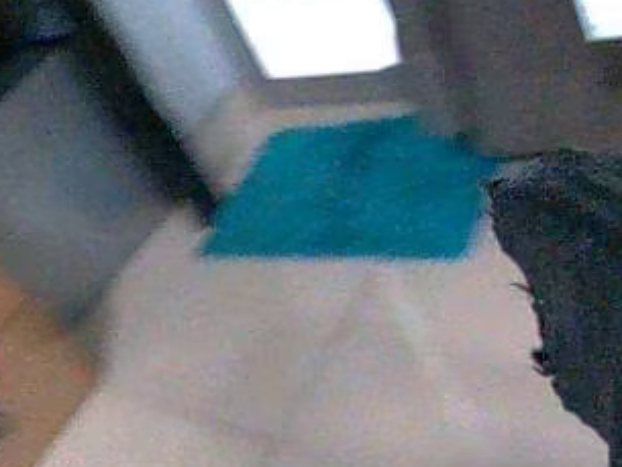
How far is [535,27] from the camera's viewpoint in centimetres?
103.0

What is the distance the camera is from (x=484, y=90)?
112.6cm

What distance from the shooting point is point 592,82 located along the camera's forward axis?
3.527 ft

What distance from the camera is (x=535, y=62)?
1.065 metres
